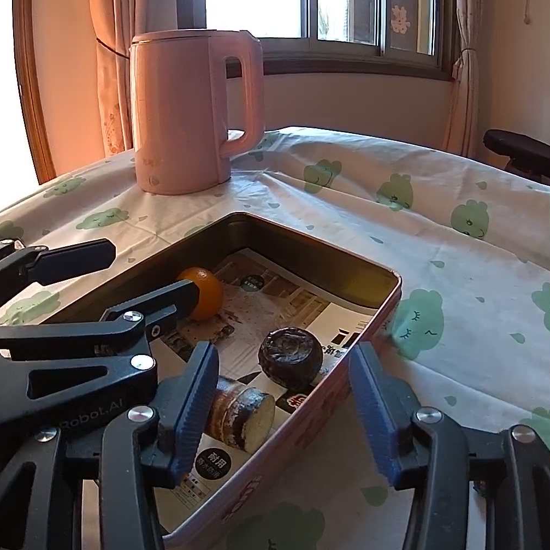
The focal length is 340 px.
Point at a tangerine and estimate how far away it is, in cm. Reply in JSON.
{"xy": [210, 303], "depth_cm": 22.1}
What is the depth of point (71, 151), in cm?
88.2
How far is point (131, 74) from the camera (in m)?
0.351
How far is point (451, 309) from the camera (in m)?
0.237
